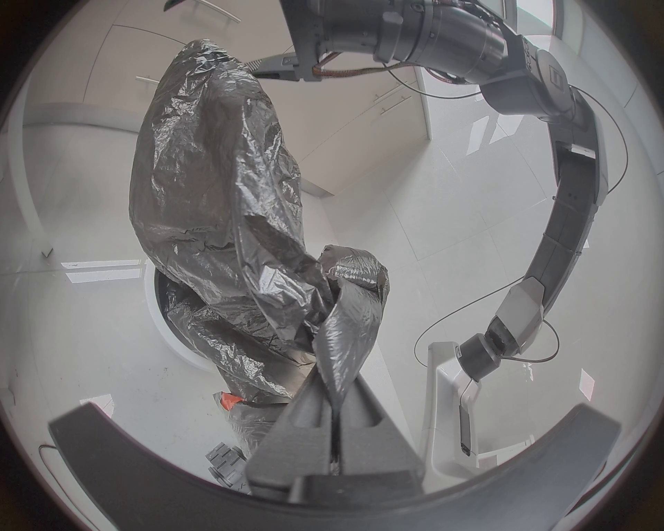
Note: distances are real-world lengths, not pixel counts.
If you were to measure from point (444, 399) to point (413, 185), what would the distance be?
94.8 centimetres

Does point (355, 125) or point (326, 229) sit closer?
point (355, 125)

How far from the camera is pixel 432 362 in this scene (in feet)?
0.984

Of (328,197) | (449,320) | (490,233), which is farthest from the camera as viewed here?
(328,197)

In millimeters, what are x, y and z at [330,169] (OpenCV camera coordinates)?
(-10, -496, 853)

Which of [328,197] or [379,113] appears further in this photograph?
[328,197]

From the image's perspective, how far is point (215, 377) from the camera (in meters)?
0.324

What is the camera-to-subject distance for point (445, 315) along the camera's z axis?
0.812 metres

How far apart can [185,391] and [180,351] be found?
10.17 inches

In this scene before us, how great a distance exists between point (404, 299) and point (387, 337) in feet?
0.832

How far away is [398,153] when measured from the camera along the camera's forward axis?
0.875m

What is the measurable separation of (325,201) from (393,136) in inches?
22.75

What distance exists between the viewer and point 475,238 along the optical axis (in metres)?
0.719

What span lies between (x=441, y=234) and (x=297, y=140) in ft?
2.584

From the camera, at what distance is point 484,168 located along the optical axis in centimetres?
65.2

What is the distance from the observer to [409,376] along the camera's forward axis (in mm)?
918

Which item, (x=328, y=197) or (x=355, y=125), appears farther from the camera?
(x=328, y=197)

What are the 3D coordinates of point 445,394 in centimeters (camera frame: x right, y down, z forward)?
(18.8, 21.4, 22.6)

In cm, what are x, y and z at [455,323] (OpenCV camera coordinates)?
(63.7, 29.8, 79.0)

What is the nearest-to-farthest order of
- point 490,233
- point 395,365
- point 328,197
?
point 490,233 < point 395,365 < point 328,197

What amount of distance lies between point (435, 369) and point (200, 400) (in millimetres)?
484

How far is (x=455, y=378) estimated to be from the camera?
0.254 m

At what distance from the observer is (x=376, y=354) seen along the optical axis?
0.958 m
